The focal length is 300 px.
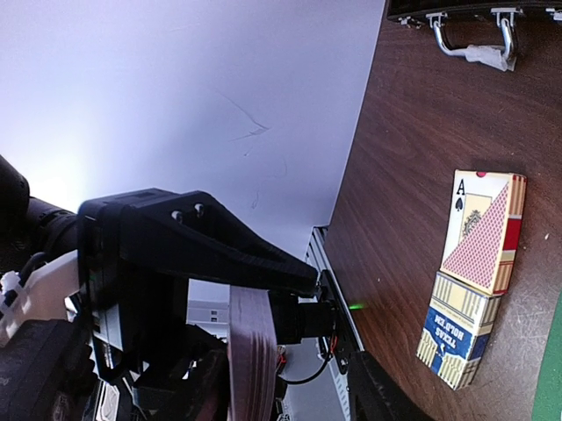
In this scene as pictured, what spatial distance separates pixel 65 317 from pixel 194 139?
1.515ft

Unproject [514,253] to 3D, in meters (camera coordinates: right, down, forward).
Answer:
(0.173, 0.034, 0.178)

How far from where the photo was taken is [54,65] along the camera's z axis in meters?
0.393

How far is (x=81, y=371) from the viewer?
0.244 feet

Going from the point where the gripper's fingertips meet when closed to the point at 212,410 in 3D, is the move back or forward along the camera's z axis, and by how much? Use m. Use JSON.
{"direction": "back", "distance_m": 0.024}

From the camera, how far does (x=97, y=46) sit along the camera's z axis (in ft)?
1.290

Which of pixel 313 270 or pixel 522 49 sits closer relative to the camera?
pixel 313 270

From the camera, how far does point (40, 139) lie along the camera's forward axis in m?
0.465

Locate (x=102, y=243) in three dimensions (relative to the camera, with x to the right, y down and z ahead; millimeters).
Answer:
(-74, 14, 104)

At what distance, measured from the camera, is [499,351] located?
0.581ft

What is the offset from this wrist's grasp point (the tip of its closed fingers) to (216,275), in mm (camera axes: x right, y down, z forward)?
(-27, -29, 16)

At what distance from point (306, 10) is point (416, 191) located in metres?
0.334

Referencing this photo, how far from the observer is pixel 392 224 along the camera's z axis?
36.1cm

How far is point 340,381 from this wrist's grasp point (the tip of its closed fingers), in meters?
0.436

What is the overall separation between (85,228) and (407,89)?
365 mm

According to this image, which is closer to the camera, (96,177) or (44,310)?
(44,310)

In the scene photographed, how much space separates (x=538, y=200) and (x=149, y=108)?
1.827 feet

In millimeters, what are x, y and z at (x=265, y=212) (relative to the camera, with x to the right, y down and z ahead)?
(-42, 9, 626)

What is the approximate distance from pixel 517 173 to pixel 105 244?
0.266 meters

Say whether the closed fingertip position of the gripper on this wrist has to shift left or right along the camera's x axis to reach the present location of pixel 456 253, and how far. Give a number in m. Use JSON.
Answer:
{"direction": "right", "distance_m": 0.143}

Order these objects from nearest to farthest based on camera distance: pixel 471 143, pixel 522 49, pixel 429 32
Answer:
pixel 522 49 → pixel 471 143 → pixel 429 32

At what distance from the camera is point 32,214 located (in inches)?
5.23

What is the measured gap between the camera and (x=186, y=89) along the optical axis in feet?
1.532

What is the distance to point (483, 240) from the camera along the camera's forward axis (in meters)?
0.194

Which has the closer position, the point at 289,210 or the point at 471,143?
the point at 471,143

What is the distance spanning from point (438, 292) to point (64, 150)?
26.50 inches

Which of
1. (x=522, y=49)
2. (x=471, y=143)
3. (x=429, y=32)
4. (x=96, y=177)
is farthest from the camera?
(x=96, y=177)
